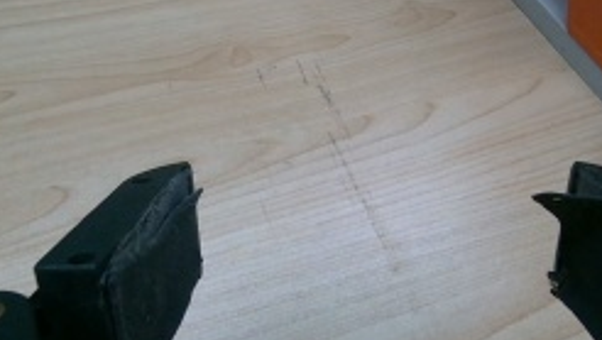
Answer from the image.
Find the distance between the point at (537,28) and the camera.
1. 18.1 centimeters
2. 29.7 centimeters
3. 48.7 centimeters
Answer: 2
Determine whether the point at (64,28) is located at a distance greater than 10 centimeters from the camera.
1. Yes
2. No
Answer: 1
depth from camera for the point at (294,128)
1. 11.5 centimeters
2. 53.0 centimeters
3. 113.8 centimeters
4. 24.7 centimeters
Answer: 4
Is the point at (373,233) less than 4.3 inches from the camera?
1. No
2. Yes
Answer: 1
